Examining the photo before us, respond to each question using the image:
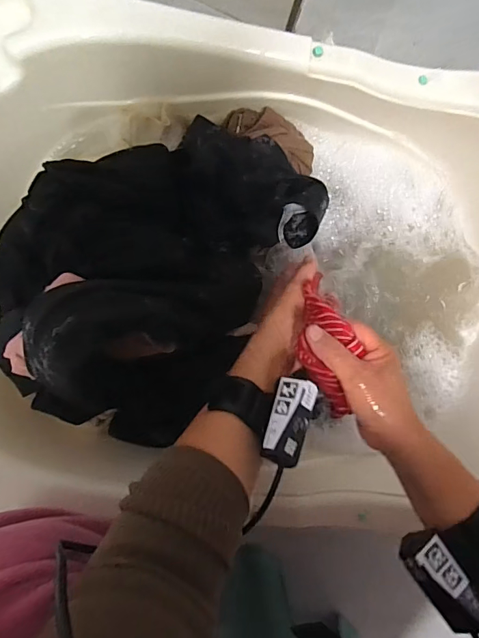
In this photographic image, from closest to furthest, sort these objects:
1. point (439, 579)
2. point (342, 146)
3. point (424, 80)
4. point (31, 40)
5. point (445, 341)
point (439, 579) → point (31, 40) → point (424, 80) → point (342, 146) → point (445, 341)

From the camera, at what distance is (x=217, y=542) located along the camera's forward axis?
0.306 metres

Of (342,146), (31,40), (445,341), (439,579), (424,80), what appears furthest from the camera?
(445,341)

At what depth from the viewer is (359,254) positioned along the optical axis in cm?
59.0

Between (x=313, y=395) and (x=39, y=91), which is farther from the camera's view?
(x=39, y=91)

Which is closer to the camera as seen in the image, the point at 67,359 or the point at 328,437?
the point at 67,359

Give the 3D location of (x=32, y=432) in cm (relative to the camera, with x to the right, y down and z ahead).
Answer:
(-21.9, 12.0, 48.0)

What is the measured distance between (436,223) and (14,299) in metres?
0.552

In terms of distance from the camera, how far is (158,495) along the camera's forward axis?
0.309 m

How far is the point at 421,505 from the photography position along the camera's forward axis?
14.55 inches

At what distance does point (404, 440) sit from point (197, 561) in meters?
0.186

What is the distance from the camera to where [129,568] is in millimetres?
272

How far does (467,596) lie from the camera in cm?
31.6

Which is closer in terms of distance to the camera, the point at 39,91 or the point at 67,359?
the point at 67,359

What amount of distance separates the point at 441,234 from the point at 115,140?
46.1cm

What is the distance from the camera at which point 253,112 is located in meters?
0.501

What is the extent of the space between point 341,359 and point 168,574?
204 mm

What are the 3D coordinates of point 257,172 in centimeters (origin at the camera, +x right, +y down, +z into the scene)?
(2.1, -16.1, 46.4)

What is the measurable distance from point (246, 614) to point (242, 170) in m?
0.570

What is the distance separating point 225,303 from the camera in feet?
1.654

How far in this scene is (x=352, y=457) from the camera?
1.872ft

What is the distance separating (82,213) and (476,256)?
0.523 m

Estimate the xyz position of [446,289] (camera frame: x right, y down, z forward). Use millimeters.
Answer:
(297, -43, 602)
